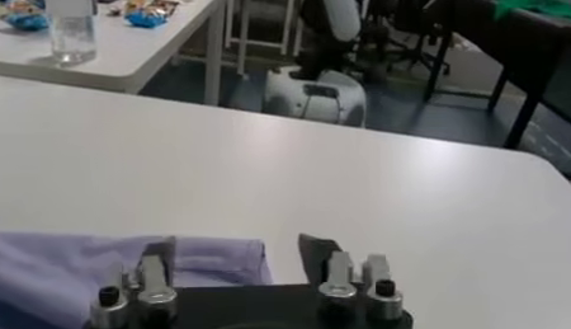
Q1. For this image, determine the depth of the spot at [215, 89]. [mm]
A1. 1937 millimeters

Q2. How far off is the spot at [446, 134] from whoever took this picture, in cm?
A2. 273.3 centimeters

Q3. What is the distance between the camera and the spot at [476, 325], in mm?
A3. 318 millimeters

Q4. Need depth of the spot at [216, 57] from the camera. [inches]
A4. 73.2 inches

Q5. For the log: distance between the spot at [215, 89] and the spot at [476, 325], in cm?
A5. 174.8 centimeters

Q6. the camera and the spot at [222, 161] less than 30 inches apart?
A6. yes

